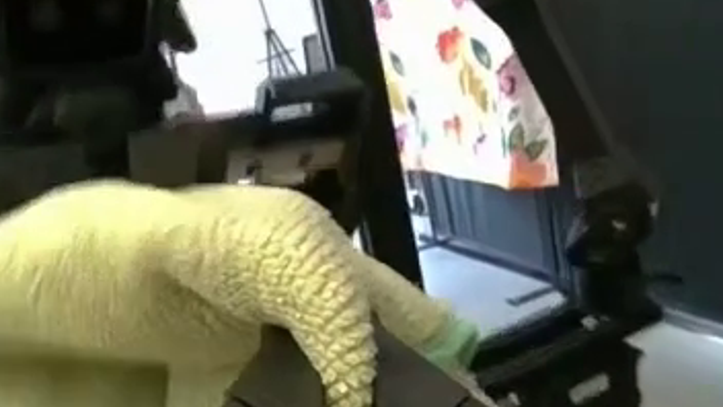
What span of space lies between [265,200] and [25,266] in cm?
3.9

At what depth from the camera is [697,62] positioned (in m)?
2.02

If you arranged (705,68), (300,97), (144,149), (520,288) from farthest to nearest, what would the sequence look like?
(520,288), (705,68), (300,97), (144,149)

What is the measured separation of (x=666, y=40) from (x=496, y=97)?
29.05 inches

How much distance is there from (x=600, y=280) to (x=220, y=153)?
552mm

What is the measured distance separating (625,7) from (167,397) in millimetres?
2286

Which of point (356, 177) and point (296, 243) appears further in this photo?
point (356, 177)

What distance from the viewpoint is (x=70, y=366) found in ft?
0.33

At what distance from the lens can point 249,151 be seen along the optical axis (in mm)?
215

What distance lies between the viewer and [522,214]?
2.96m

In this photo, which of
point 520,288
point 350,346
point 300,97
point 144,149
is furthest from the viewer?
point 520,288

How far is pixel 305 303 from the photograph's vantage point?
3.32 inches

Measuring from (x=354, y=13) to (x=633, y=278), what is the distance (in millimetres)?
384

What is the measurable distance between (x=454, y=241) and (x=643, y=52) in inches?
57.76

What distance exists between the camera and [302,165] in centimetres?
23.1

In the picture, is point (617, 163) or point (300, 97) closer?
point (300, 97)

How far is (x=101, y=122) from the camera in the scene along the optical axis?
0.631ft

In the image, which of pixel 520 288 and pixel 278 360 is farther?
pixel 520 288

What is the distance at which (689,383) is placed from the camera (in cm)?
202.8

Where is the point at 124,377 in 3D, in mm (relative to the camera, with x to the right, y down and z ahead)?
(-37, 27, 100)

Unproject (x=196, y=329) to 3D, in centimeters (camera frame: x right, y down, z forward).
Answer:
(-2.4, 1.8, 9.3)

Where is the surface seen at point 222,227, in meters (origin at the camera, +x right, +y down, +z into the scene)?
(-0.019, 0.003, 0.089)

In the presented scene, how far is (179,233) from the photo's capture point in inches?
3.56
